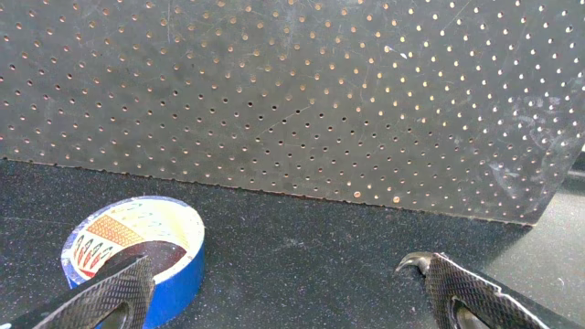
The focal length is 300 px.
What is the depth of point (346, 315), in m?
0.24
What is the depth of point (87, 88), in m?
0.31
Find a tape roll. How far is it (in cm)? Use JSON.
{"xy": [149, 225], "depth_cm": 25.4}
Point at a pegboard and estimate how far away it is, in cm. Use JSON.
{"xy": [393, 103], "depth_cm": 32.6}
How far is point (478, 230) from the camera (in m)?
0.37
